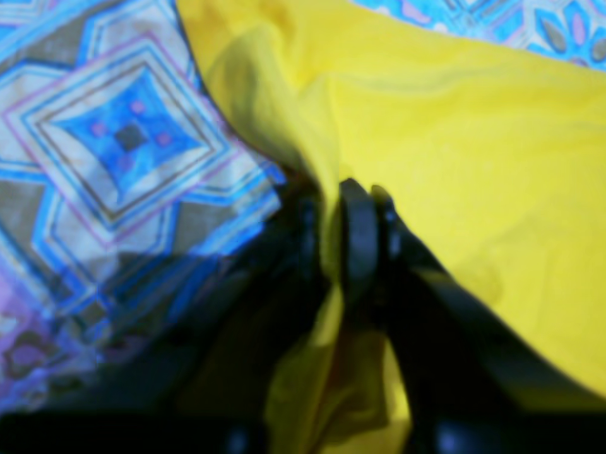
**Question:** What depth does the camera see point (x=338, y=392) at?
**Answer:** 4.2 in.

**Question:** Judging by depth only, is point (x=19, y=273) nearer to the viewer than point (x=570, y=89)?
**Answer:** Yes.

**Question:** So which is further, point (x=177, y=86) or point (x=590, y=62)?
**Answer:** Point (x=590, y=62).

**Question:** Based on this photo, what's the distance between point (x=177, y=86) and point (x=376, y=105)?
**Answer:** 2.7 in.

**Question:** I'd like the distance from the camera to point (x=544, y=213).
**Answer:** 5.0 in.

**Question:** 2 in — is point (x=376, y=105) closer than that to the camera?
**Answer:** No.

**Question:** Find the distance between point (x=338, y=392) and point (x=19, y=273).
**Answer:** 3.9 in.

